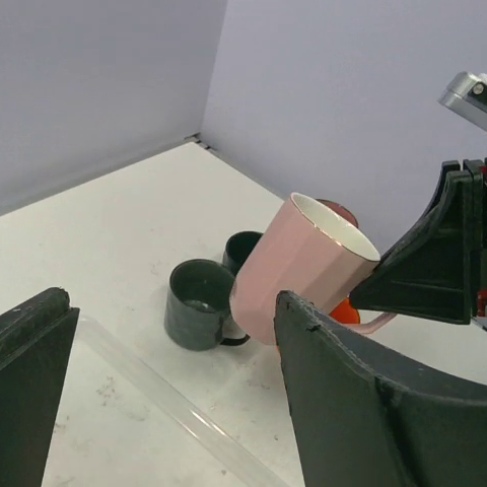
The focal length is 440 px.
fingertips to the pink mug near x=312, y=258, forward component along the gripper's pointing direction only? A rough figure will do.
113 millimeters
Would the black mug near x=202, y=278 remain out ahead of the end effector after it moves 100 millimeters forward? Write 1 for yes and 0 for no.
1
Does the pink mug near x=312, y=258 lie on the left-hand or right-hand side of the gripper?
right
